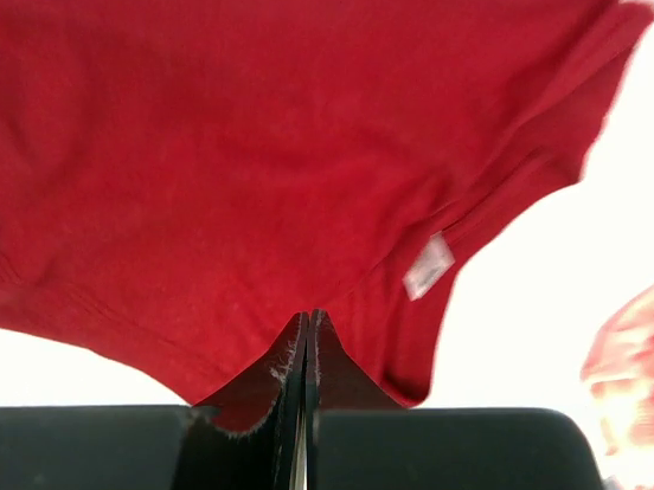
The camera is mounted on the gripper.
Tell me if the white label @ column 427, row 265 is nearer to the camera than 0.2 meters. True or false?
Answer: false
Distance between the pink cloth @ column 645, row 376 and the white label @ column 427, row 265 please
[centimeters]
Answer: Roughly 16.3 centimeters.
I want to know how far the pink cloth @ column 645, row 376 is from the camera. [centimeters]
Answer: Roughly 27.7 centimeters from the viewpoint.
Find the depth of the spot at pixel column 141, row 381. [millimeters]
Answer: Close to 259 millimeters.
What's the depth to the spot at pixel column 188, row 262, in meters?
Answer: Roughly 0.223 meters.
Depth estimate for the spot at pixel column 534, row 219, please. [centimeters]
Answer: Its depth is about 23.2 centimeters.
